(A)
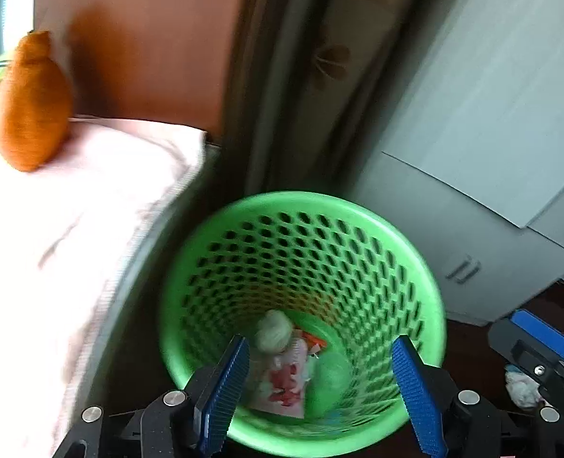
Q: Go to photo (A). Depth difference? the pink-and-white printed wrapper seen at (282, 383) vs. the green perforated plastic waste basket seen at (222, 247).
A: approximately 53 millimetres
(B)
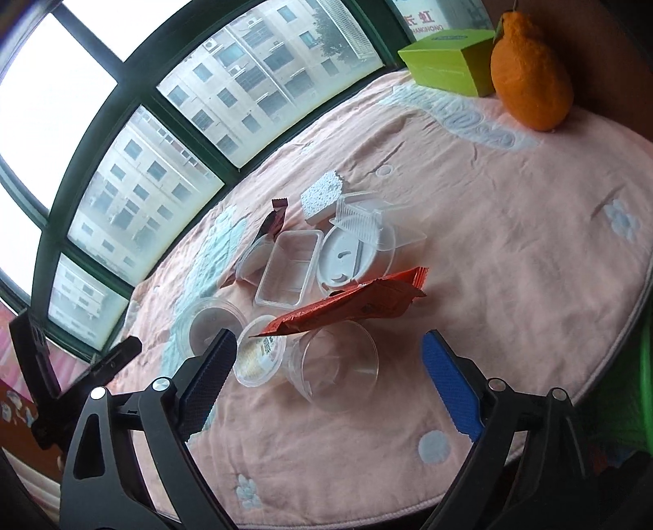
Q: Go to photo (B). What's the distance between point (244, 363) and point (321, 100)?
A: approximately 701 millimetres
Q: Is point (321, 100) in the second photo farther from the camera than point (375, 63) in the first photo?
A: yes
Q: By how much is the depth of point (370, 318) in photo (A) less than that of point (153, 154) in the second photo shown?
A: 168 millimetres
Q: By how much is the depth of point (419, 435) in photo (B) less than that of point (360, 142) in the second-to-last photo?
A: 462 millimetres
